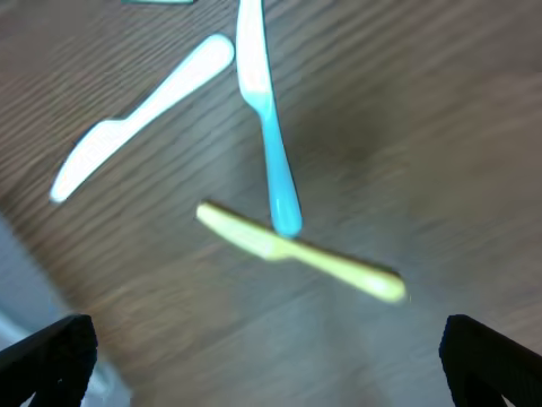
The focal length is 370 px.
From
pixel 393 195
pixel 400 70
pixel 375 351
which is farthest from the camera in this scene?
pixel 375 351

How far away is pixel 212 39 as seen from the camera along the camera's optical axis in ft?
0.80

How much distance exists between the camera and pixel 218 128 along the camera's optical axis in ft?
0.87

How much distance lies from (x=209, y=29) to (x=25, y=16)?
0.13 meters

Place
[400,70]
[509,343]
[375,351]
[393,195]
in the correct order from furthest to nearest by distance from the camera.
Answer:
[375,351]
[393,195]
[400,70]
[509,343]

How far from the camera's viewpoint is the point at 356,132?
26.3 cm

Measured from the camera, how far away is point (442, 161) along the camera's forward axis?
267 millimetres

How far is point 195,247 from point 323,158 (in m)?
0.12

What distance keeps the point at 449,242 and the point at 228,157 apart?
0.18 m

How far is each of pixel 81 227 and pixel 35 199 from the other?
0.04m

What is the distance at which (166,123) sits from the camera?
26.5 cm

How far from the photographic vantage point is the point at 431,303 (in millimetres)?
301

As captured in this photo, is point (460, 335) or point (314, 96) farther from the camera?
point (314, 96)

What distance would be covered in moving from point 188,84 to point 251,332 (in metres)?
0.21

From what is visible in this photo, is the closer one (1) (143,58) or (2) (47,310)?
(1) (143,58)

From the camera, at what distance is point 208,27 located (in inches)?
9.64

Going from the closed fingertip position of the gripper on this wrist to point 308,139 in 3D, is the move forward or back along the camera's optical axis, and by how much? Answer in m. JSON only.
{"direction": "forward", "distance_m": 0.170}

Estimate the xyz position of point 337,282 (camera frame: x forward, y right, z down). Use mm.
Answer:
(299, 53, 64)

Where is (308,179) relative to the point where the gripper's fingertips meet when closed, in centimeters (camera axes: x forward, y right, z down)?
(17.9, 3.1, -5.3)

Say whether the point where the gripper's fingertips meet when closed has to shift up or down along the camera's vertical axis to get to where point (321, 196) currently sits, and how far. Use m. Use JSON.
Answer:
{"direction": "up", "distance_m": 0.040}

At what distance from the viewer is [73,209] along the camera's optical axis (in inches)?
11.34

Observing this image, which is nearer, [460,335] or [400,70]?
[460,335]

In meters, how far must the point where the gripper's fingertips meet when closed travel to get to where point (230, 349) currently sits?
0.25

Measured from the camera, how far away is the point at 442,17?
0.24m

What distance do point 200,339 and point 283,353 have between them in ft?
0.24

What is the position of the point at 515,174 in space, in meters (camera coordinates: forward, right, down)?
(0.268, 0.177, -0.021)

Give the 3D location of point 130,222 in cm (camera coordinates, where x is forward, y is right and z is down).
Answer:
(28.9, -11.2, 1.5)
